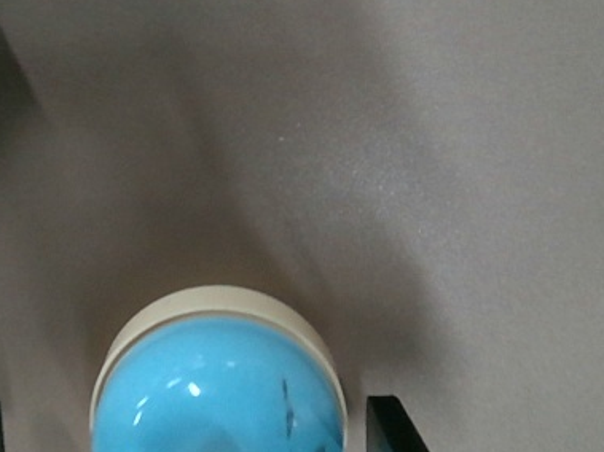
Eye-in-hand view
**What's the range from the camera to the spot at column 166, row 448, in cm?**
About 12.9 cm.

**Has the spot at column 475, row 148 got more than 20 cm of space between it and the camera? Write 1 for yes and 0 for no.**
0

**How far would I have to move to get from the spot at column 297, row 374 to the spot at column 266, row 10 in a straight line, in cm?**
About 8.4 cm.

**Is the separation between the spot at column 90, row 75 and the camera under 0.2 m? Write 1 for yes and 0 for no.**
1

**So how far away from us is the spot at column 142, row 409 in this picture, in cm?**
About 13.2 cm.

